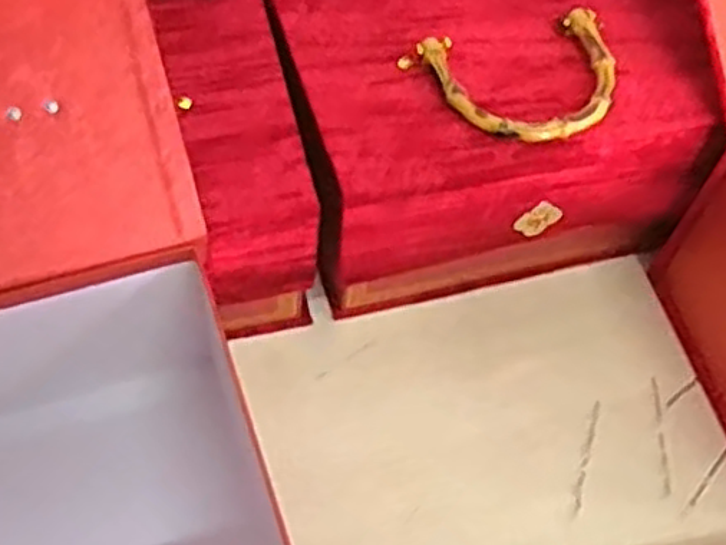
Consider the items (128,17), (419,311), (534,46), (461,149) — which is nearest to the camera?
(128,17)

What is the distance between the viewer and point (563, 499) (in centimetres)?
67.1

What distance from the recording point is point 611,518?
0.666 metres

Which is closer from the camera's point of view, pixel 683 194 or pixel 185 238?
pixel 185 238

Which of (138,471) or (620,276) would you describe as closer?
(138,471)

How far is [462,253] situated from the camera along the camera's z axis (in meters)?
0.679

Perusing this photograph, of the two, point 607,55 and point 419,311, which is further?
point 419,311

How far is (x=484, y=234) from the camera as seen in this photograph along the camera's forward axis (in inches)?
26.23

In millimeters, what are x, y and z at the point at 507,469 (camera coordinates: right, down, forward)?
(104, 145, 683)

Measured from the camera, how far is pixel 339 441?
0.683 metres

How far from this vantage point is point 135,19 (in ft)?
1.791

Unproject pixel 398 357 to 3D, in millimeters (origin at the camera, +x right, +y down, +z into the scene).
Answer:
(26, 68, 726)

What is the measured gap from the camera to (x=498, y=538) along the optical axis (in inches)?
25.77

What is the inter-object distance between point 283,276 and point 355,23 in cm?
20.1

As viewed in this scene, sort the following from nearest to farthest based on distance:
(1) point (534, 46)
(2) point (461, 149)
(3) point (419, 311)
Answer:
1. (2) point (461, 149)
2. (1) point (534, 46)
3. (3) point (419, 311)

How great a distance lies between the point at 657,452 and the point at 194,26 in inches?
18.34

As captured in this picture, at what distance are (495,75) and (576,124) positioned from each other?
0.074 m

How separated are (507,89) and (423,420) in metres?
0.258

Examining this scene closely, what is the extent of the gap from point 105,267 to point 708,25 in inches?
17.33

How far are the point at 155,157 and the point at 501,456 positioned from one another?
342 mm

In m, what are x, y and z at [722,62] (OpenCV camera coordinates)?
(0.241, -0.144, 0.631)

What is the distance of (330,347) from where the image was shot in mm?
721

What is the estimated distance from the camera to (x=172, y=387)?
25.63 inches
